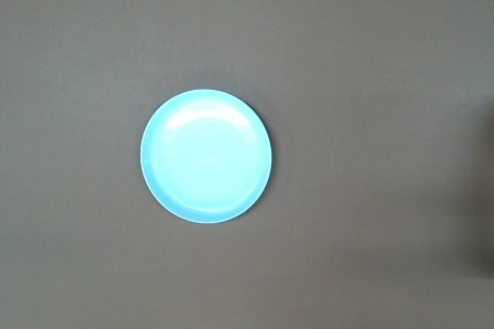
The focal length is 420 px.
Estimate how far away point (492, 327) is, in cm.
61.5
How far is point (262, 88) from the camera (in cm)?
57.9
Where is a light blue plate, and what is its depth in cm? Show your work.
Pixel: (205, 149)
Edge pixels: (205, 90), (205, 223)
Size in the image = 223 - 90 = 133 px
Physical size ≈ 18.4 cm
Depth = focal length * physical size / size in the image = 420 * 18.4 / 133 = 58.1 cm
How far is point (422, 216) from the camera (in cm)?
59.5
